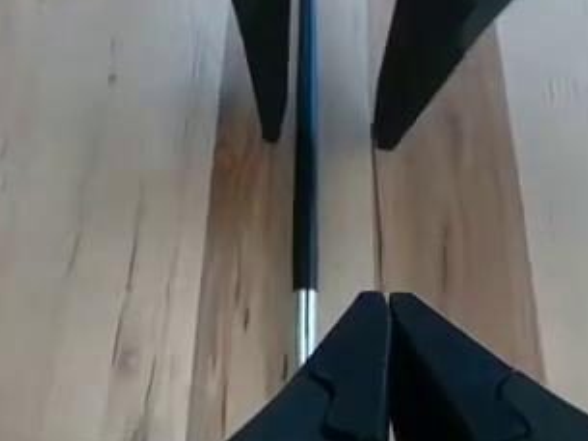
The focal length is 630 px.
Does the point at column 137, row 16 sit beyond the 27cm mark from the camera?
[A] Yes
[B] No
B
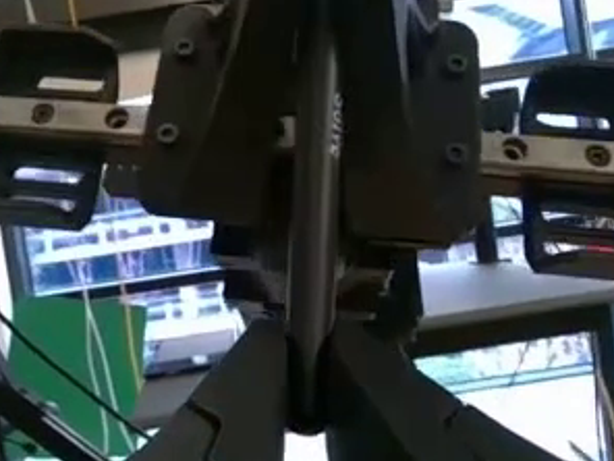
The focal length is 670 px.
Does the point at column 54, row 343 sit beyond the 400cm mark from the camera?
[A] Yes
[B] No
B
